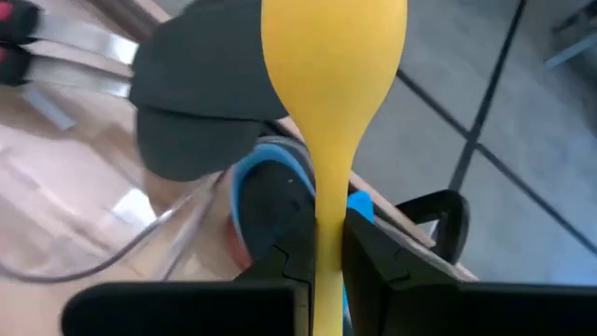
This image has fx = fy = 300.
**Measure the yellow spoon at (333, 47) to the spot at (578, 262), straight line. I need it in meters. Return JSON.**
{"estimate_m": 2.464}

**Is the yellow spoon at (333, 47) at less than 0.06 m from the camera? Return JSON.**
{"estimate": false}

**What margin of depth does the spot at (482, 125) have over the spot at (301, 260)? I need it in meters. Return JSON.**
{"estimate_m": 1.818}

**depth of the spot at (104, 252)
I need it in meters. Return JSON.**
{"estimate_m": 0.212}

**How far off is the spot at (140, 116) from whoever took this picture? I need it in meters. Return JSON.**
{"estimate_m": 0.188}

